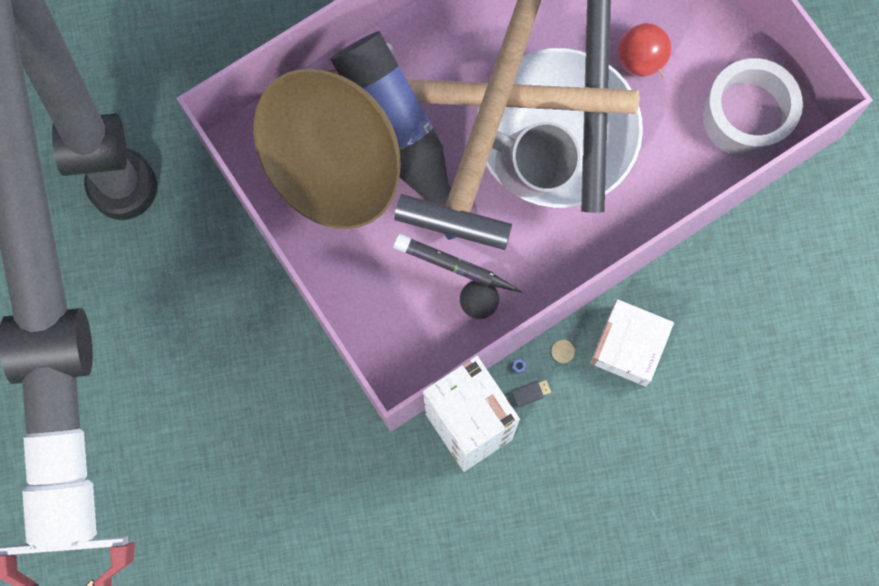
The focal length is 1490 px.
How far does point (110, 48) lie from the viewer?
1.68 m

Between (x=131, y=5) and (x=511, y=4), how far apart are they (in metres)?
0.43

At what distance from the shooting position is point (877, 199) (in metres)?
1.64

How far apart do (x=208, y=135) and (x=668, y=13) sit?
1.762ft

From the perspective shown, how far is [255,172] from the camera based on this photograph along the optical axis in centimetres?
165.0

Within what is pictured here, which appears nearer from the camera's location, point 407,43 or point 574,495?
point 574,495

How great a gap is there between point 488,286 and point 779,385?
1.090ft

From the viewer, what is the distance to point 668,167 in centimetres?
164.7

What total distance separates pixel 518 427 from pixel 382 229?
0.26m

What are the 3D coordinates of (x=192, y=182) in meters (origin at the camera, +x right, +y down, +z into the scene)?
(-0.274, -0.122, 1.651)

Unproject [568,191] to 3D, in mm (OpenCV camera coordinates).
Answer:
(140, -110, 1624)

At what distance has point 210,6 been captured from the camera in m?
1.69

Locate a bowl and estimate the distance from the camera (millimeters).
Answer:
[327,148], 1598 millimeters

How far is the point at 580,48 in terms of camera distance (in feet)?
5.50

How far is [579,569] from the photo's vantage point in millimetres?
1561

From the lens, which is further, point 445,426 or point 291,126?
point 291,126

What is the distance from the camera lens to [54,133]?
1.47 metres

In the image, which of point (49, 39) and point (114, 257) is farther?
point (114, 257)
